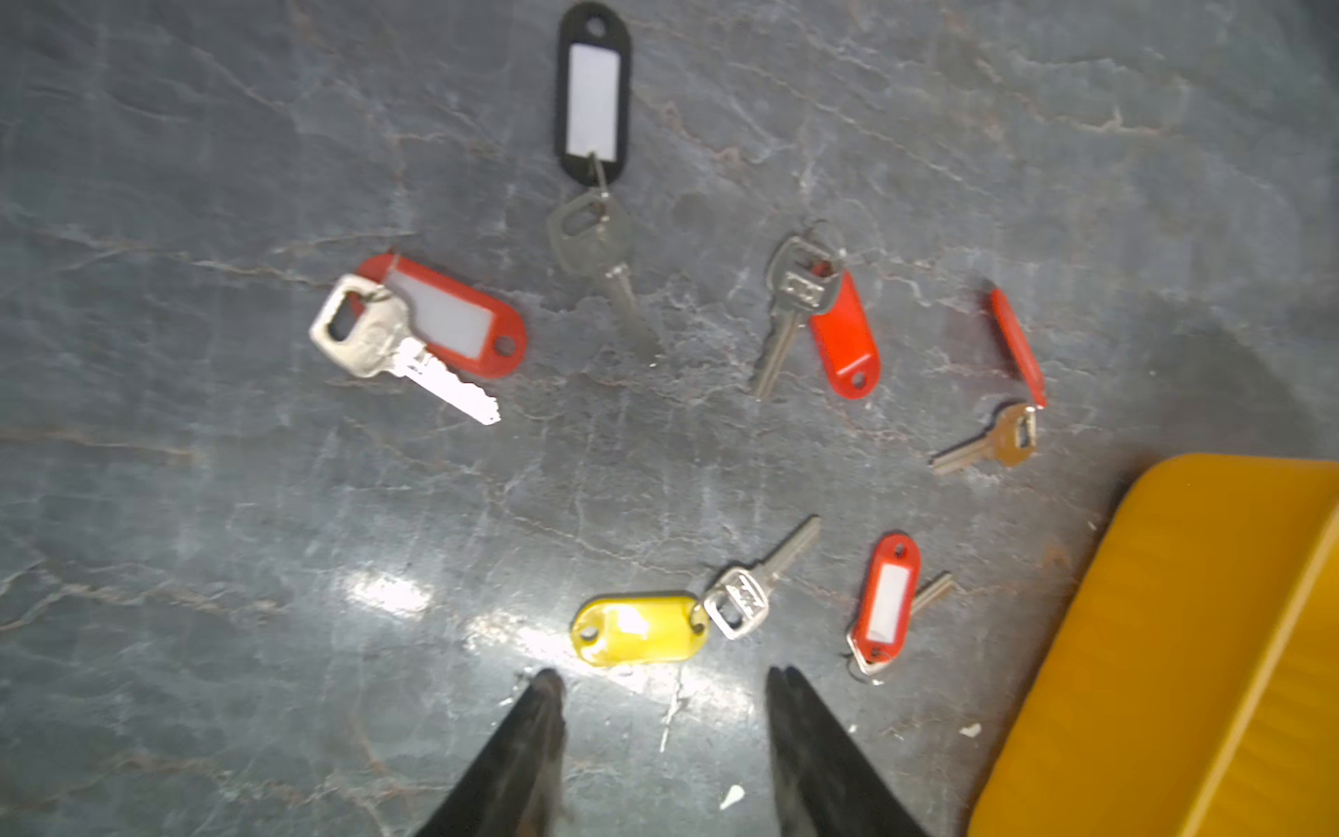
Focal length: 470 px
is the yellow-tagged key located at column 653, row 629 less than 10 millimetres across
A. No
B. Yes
A. No

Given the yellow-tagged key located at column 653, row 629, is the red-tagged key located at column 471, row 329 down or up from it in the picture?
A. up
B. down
A. up

